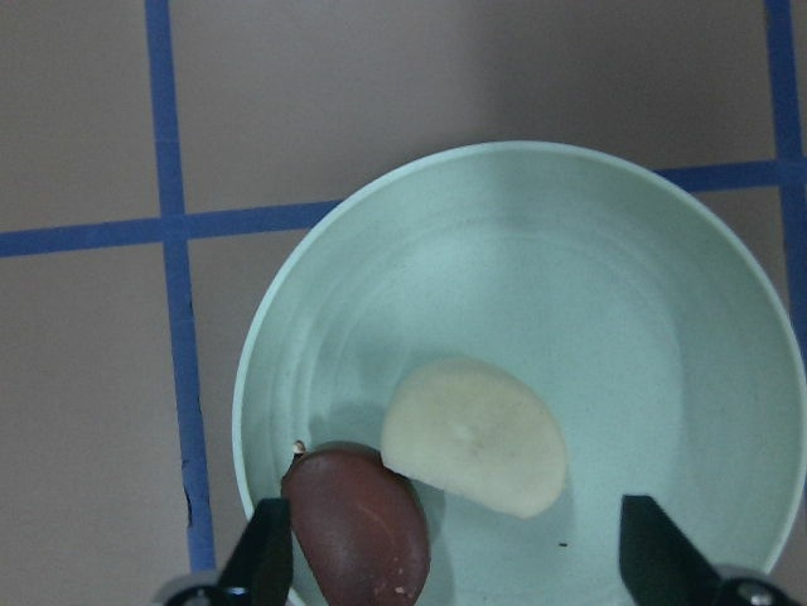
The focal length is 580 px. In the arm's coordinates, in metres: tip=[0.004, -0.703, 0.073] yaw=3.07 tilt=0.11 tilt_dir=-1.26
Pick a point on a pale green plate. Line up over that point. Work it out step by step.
Pale green plate: pixel (552, 261)
Spot straight below the gripper: (449, 485)
Offset right in the image ≈ 0.041 m
Offset up in the image ≈ 0.073 m
Image right, in the arm's axes = (cos(yaw), sin(yaw)) = (cos(3.07), sin(3.07)) = (-0.997, 0.072)
Image up, in the arm's axes = (-sin(yaw), cos(yaw)) = (-0.072, -0.997)
Move = offset right × image right + offset up × image up = 0.041 × (-0.997, 0.072) + 0.073 × (-0.072, -0.997) = (-0.046, -0.070) m
New position = tip + move = (0.004, -0.703) + (-0.046, -0.070) = (-0.042, -0.773) m
Distance to move = √((-0.046)² + (-0.070)²) = 0.084 m
Lined up already (within 0.02 m)? 0.084 ≥ 0.02, so no
